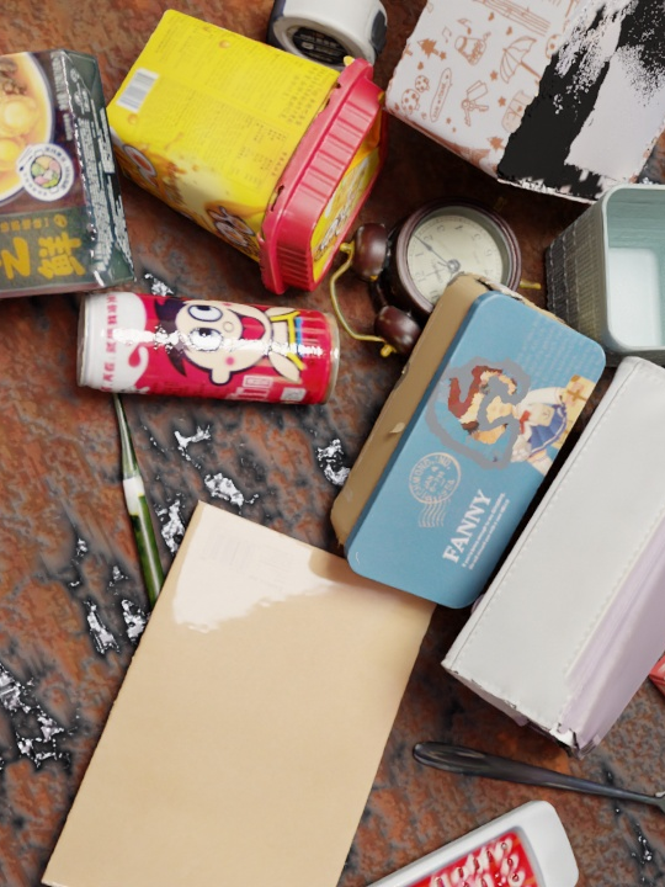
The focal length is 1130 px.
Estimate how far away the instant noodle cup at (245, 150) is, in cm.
60.9
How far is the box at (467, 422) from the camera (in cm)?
62.1
